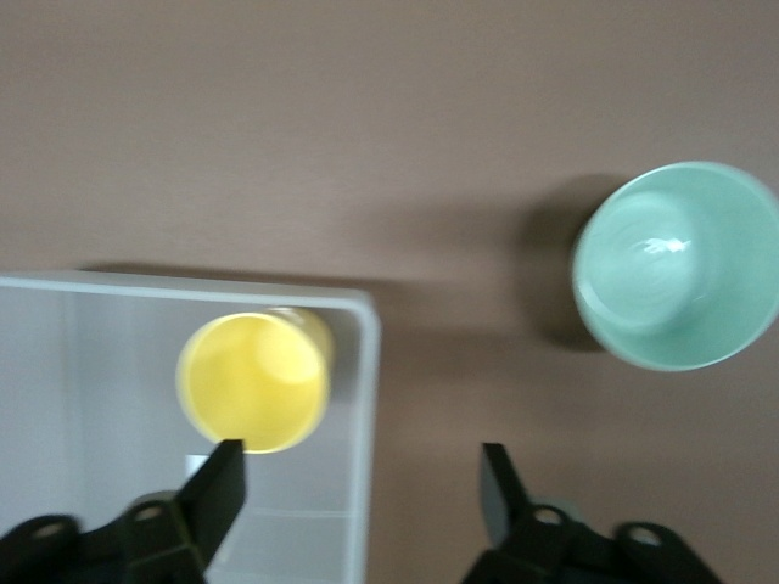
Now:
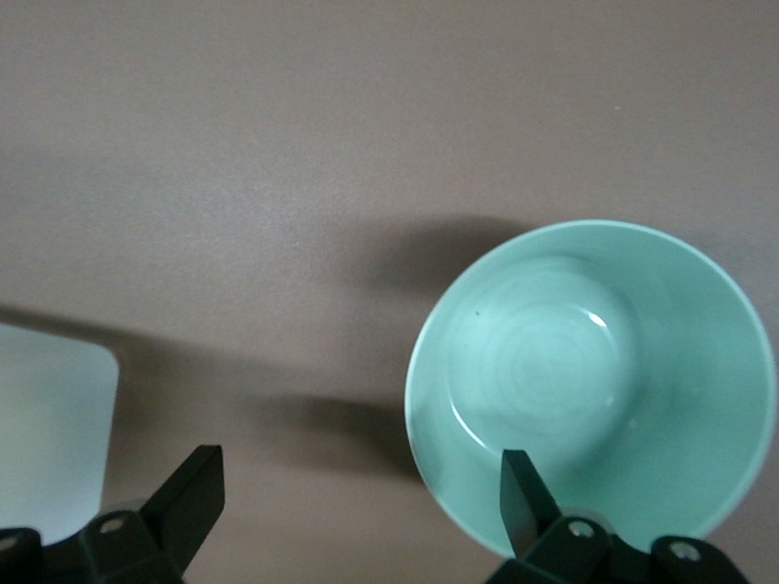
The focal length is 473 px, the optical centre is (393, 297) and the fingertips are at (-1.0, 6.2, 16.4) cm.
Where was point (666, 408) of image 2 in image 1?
[723, 285]
